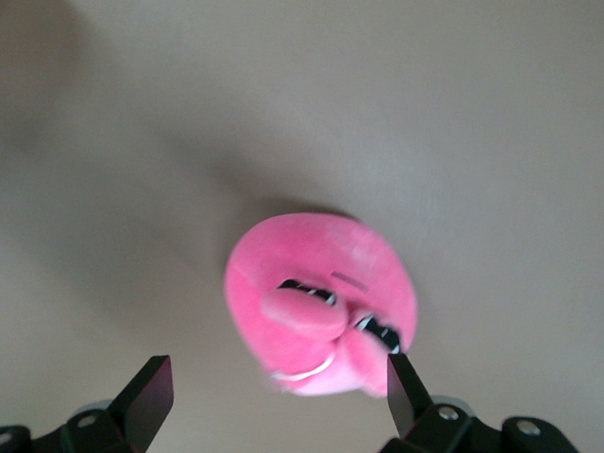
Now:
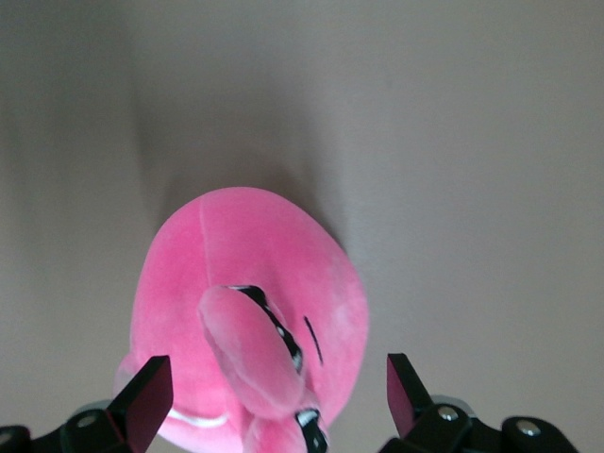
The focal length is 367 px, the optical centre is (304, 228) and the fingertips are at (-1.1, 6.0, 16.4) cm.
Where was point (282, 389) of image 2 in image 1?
[325, 317]
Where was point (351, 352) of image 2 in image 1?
[386, 269]
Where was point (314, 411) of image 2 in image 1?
[369, 316]
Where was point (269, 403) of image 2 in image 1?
[323, 329]
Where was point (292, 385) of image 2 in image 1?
[330, 312]
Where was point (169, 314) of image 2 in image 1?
[261, 329]
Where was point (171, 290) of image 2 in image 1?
[250, 317]
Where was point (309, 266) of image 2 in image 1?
[313, 244]
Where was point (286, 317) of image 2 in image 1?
[321, 282]
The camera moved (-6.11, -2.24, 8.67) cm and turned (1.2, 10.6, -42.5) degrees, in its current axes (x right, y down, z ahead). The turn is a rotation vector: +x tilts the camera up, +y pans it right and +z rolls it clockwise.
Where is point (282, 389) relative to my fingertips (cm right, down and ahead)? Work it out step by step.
In image 1: (325, 317)
Lens distortion: small
With the camera's turn undone = (325, 317) rotated by (-1.2, -10.6, 42.5) degrees = (192, 293)
Shift in y = 293 − 389 = -96 px
Pixels from centre = 293 − 228 = 65 px
Depth = (focal length × move down − pixels from centre × move ahead) / shift = (367 × (-2.24) − 65 × 8.67) / (-96) = (-822.08 − 563.55) / (-96) = -1385.63 / (-96) = 14.4 cm
Right of the camera = (x − centre x) × depth / focal length = (282 − 304) × 14.4 / 367 = -0.9 cm
Down from the camera = (y − centre y) × depth / focal length = (389 − 228) × 14.4 / 367 = 6.3 cm
Offset = (right, down, depth) − fingertips = (-0.9, 6.3, 14.4) − (-1.1, 6.0, 16.4) = (0.2, 0.3, -2.0) cm
If I closed now, would that point be between the fingertips? yes
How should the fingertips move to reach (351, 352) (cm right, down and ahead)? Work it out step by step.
In image 1: (386, 269)
Lens distortion: small
With the camera's turn undone = (386, 269) rotated by (-1.2, -10.6, 42.5) degrees = (272, 296)
Shift in x = 272 − 351 = -79 px
Pixels from centre = 272 − 304 = -32 px
Depth = (focal length × move right − pixels from centre × move ahead) / shift = (367 × (-6.11) − (-32) × 8.67) / (-79) = (-2242.37 − (-277.44)) / (-79) = -1964.93 / (-79) = 24.9 cm
Right of the camera = (x − centre x) × depth / focal length = (351 − 304) × 24.9 / 367 = 3.2 cm
Down from the camera = (y − centre y) × depth / focal length = (352 − 228) × 24.9 / 367 = 8.4 cm
Offset = (right, down, depth) − fingertips = (3.2, 8.4, 24.9) − (-1.1, 6.0, 16.4) = (4.3, 2.4, 8.5) cm
If I closed now, would that point be between the fingertips? no
